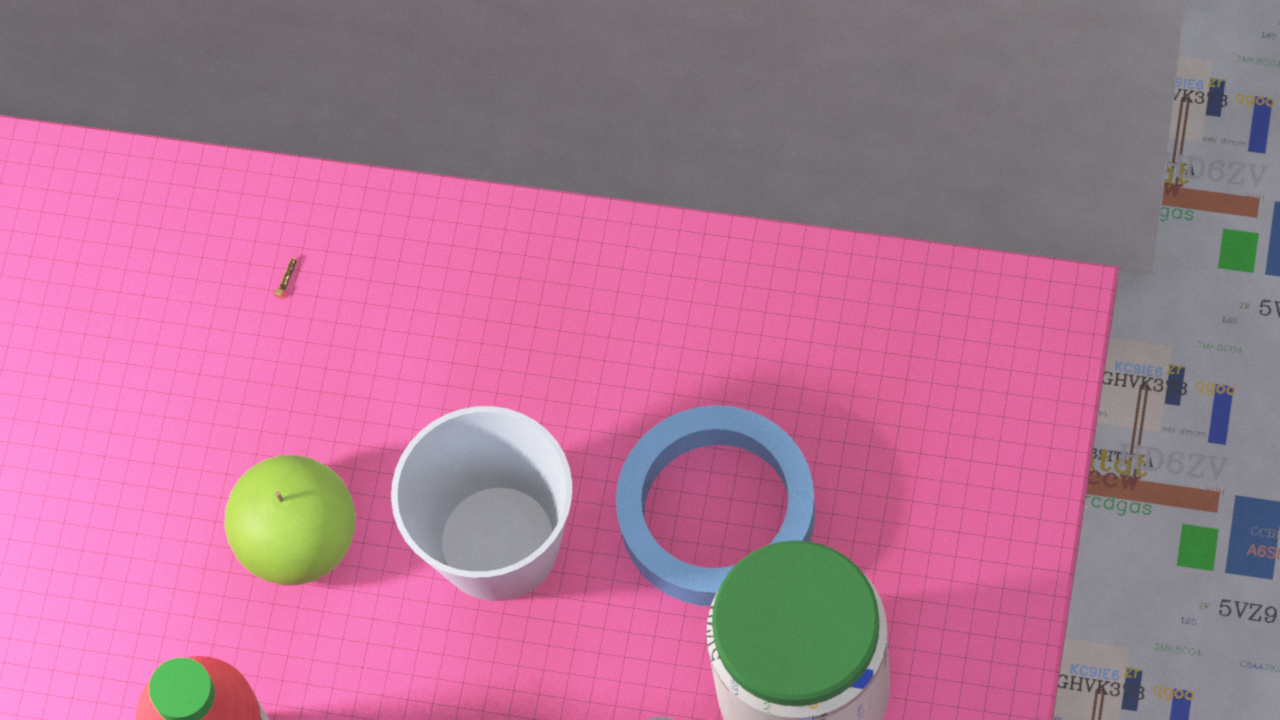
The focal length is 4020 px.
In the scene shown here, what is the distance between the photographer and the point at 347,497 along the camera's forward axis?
2063 millimetres

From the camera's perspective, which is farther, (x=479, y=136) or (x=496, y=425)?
(x=479, y=136)

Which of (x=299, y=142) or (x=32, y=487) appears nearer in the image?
(x=32, y=487)

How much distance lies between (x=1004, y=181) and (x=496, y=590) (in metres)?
0.889

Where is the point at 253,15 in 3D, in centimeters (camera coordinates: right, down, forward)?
(-26.9, -24.0, 279.9)

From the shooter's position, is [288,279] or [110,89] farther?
[110,89]

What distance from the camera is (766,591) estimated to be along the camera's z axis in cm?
194.5

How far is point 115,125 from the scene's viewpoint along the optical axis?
302.9 centimetres

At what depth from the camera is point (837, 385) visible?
6.921 feet

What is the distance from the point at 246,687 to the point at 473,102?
975 millimetres

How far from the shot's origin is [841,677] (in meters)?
1.926

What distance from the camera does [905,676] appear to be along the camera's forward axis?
6.721 feet

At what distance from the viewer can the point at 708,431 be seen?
2.083 meters

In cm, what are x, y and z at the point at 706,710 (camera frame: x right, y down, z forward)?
(3.4, 17.9, 205.0)

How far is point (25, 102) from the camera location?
3019mm

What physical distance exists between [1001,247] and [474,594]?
3.166 feet

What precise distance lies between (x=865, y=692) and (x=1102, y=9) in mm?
741
